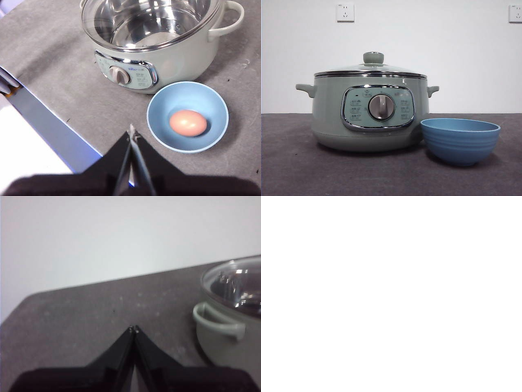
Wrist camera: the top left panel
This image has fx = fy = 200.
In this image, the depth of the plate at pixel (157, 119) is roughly 34.1 centimeters.
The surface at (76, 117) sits 42.0 centimeters from the camera.
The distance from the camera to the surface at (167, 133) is 33.9 centimeters.
